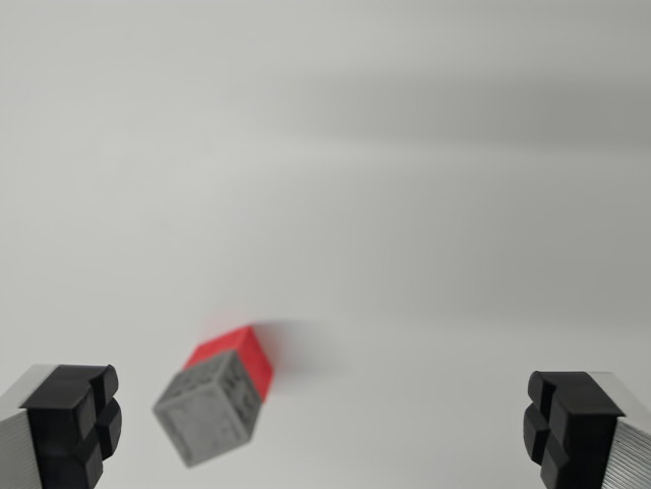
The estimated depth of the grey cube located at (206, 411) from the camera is 37 cm.
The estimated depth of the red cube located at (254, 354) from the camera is 45 cm.
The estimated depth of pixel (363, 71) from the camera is 41 cm.
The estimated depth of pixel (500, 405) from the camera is 48 cm.
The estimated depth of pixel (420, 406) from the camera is 48 cm.
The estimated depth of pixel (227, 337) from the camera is 46 cm.
